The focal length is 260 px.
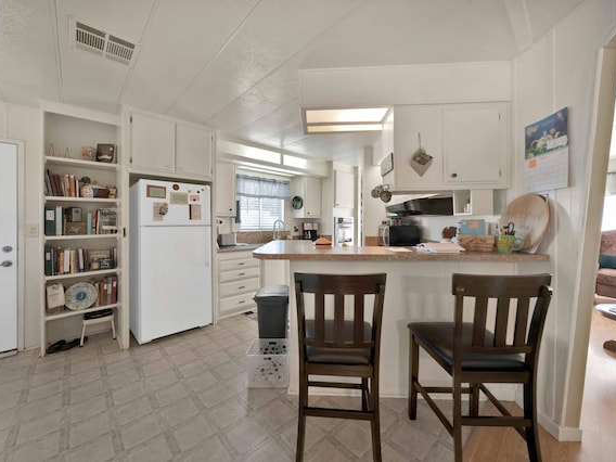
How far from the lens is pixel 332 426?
155 cm

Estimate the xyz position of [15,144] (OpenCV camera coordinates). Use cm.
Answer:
(-280, -83, 244)

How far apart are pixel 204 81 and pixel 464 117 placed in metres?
2.11

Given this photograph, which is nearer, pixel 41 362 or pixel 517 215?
pixel 517 215

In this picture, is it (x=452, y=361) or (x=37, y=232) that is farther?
(x=37, y=232)

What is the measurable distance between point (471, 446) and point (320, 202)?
4115 millimetres

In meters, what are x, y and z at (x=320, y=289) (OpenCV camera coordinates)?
(0.06, 0.26, 1.16)

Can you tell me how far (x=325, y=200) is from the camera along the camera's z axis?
501 cm

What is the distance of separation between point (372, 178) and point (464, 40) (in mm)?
1987

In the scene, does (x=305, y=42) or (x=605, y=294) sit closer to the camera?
(x=305, y=42)

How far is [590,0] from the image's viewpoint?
1.29m

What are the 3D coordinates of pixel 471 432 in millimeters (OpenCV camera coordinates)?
(954, 1176, 1502)

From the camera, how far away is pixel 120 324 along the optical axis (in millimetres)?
2560

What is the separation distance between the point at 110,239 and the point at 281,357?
7.93ft

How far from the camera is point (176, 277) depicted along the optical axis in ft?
9.10

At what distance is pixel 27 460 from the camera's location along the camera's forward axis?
1.32m

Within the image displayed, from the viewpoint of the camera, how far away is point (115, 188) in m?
2.82

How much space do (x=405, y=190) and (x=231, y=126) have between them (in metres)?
2.26

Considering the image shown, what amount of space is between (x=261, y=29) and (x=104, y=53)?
1171 millimetres

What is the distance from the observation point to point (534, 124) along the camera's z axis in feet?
5.41

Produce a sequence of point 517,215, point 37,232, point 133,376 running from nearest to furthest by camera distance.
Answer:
point 517,215 → point 133,376 → point 37,232

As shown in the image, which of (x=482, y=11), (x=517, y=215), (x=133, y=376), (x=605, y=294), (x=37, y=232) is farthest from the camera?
(x=605, y=294)

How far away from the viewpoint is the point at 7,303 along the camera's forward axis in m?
2.42
